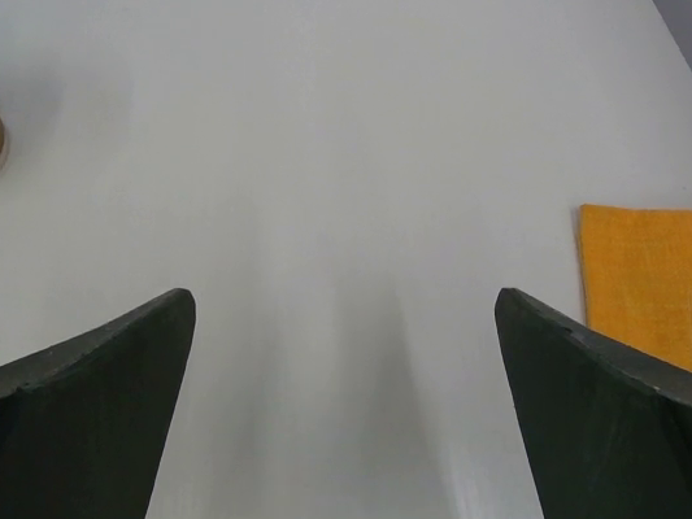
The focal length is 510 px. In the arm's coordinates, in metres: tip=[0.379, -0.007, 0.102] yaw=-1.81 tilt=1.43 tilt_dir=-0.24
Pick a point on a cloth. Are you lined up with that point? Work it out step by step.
Cloth: pixel (678, 280)
Where the gripper would land if lowered straight down: (335, 379)
Error right in the image ≈ 0.169 m
Error up in the image ≈ 0.050 m
Image right, in the arm's axes = (cos(yaw), sin(yaw)) = (cos(-1.81), sin(-1.81)) = (-0.237, -0.972)
Image up, in the arm's axes = (-sin(yaw), cos(yaw)) = (0.972, -0.237)
Move = error right × image right + error up × image up = 0.169 × (-0.237, -0.972) + 0.050 × (0.972, -0.237) = (0.009, -0.176) m
Goal = tip + move = (0.379, -0.007) + (0.009, -0.176) = (0.388, -0.183) m
Distance to move = √(0.009² + (-0.176)²) = 0.176 m
Lined up (within 0.02 m)? 0.176 ≥ 0.02, so no
